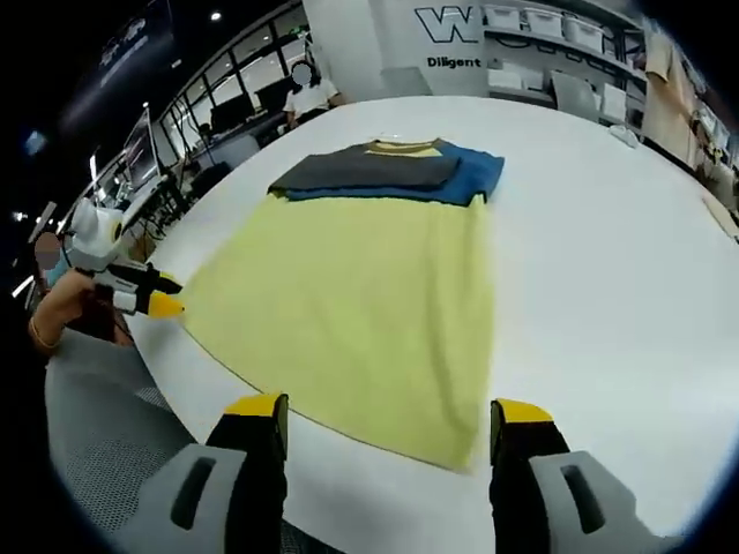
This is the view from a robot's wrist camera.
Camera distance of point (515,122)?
43.9 cm.
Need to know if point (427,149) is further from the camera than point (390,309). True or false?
True.
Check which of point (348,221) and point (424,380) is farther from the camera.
Point (348,221).
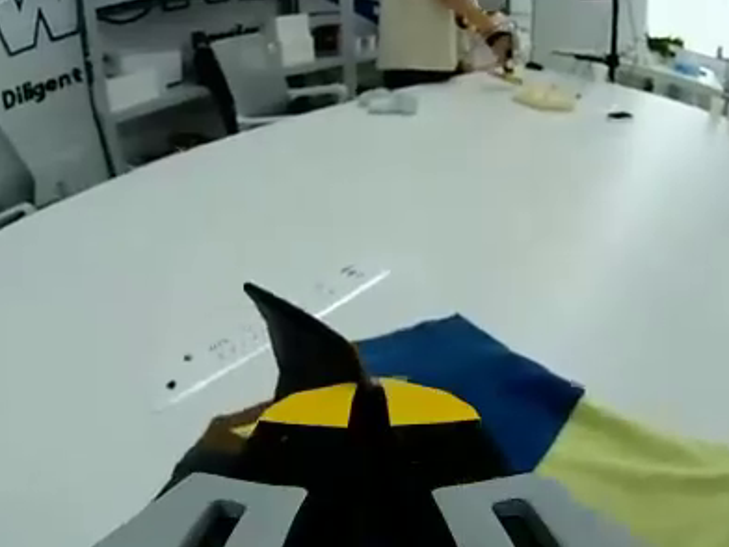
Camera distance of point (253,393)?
31.9 cm.
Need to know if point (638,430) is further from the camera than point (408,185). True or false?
False.
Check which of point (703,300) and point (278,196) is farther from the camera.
Point (278,196).
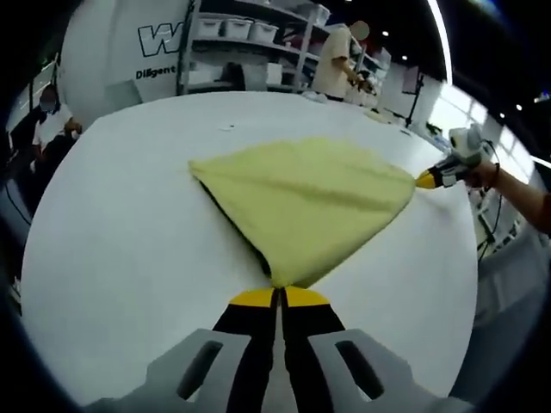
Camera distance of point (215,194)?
19.0 cm.
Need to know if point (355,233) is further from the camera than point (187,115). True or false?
False.
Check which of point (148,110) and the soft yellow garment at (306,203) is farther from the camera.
Point (148,110).
